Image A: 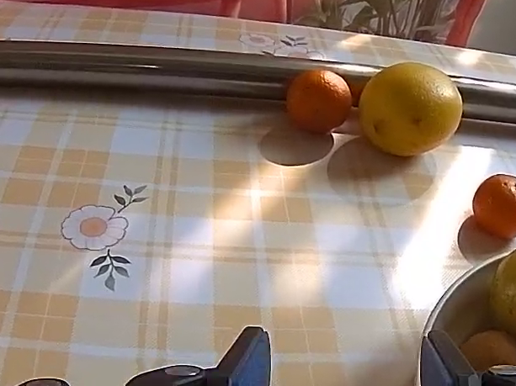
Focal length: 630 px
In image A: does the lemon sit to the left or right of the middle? right
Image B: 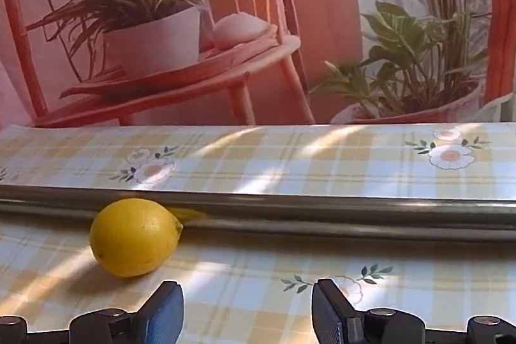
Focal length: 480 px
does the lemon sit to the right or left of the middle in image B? left
